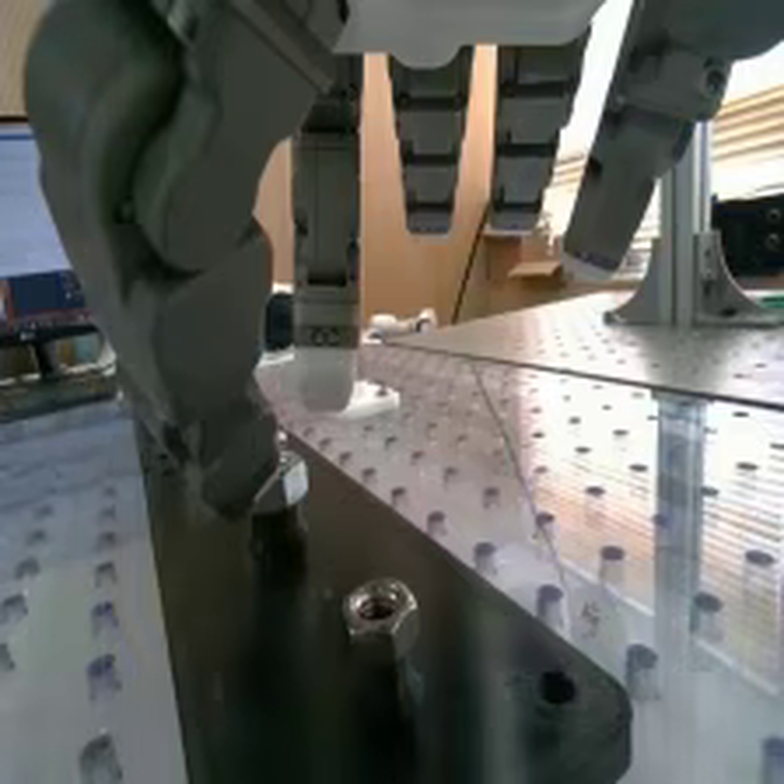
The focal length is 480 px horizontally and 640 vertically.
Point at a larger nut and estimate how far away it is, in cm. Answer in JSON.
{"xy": [372, 628], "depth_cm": 8.0}
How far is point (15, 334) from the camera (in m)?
0.89
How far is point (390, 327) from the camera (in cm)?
281.7
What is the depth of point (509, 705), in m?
0.08
